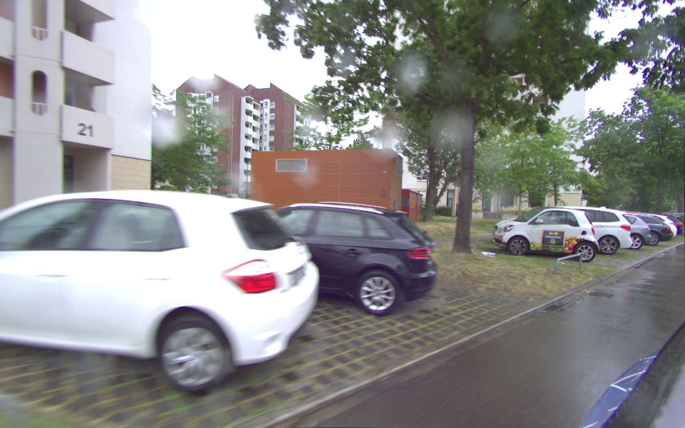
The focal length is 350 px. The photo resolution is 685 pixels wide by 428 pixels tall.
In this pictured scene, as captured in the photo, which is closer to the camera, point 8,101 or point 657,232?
point 8,101

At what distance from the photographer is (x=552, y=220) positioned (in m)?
10.8

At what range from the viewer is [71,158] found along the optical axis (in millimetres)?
15565

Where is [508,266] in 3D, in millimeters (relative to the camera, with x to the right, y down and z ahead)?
(3709, 1184, 7710)

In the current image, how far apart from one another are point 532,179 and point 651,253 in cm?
943

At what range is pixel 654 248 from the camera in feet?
46.8

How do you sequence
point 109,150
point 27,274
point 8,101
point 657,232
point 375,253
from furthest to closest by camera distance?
point 657,232, point 109,150, point 8,101, point 375,253, point 27,274

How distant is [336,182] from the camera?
56.0 ft

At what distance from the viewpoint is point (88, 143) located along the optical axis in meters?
14.1

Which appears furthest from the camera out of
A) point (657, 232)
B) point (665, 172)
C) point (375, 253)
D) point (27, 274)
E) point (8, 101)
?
point (665, 172)

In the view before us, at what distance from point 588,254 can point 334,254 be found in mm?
9461

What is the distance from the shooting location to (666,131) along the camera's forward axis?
24.0 m

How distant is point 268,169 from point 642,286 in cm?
1515

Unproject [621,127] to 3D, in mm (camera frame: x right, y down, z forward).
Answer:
(20883, -5809, 26090)

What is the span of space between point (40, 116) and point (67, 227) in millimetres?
13670

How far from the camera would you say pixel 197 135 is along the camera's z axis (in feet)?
84.6

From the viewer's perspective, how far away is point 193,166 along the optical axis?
88.5ft

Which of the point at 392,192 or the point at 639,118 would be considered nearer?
the point at 392,192

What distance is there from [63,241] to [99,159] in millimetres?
14719

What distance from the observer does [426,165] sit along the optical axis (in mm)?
17623

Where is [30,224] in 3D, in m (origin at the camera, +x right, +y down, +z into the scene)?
(-2.69, 0.12, 3.09)

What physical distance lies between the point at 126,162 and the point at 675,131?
32.7 m
